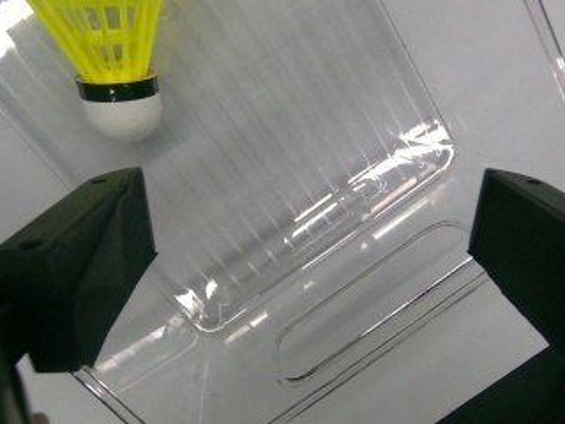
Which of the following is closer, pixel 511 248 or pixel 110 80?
pixel 511 248

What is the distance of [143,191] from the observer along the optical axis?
0.10 m

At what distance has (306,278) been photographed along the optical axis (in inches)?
7.45

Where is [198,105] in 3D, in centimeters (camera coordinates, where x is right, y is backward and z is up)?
(-3.5, -16.1, 4.5)

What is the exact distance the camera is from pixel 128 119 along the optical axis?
0.14 metres

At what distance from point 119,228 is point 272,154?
96 millimetres

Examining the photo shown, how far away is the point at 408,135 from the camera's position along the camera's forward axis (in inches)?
7.03

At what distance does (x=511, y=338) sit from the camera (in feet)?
0.72

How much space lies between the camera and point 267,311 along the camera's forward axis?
19.1 cm

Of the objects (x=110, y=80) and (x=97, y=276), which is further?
(x=110, y=80)

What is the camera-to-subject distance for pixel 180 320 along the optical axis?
18.5cm

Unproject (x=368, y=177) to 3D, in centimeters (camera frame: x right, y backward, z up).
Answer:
(4.1, -18.1, 1.6)

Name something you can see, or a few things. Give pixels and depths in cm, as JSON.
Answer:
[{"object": "boxed shuttlecock", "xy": [115, 60], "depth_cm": 12.7}]

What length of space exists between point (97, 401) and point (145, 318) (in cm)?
4.9

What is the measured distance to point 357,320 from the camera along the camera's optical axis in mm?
200

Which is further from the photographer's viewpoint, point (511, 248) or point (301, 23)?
point (301, 23)

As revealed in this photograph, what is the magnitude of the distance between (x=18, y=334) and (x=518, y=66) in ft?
0.70

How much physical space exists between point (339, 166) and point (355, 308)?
75 mm
